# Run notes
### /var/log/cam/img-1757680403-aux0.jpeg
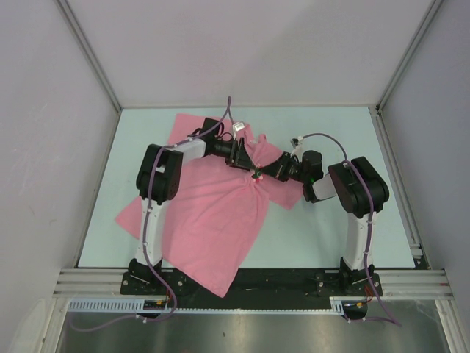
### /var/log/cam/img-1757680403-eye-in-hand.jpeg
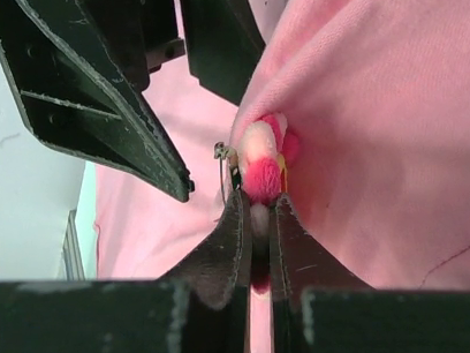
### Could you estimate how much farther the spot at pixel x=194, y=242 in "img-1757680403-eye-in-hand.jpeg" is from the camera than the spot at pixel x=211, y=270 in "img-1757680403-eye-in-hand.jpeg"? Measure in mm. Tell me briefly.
Just about 225 mm.

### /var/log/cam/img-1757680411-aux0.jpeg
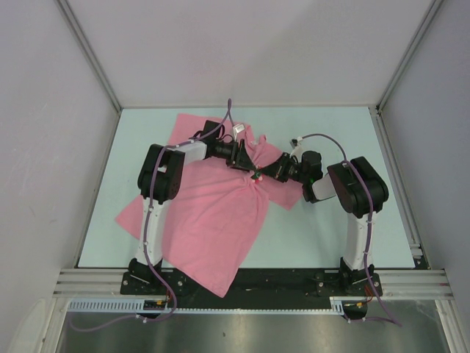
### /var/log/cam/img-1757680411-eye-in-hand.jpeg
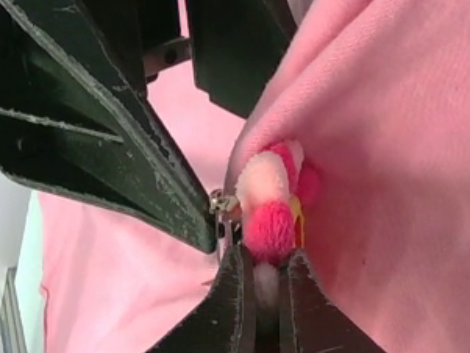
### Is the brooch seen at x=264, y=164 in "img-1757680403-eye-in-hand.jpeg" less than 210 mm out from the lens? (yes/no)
yes

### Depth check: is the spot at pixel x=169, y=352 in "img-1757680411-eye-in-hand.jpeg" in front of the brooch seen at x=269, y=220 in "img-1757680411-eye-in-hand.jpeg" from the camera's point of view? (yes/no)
yes

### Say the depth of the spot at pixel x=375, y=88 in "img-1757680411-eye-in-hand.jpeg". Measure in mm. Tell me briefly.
About 158 mm.

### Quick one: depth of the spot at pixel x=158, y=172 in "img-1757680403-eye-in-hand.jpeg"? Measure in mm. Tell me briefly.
Maybe 163 mm.

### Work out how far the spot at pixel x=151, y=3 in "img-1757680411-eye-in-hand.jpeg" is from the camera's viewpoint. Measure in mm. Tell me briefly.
Somewhere near 194 mm.

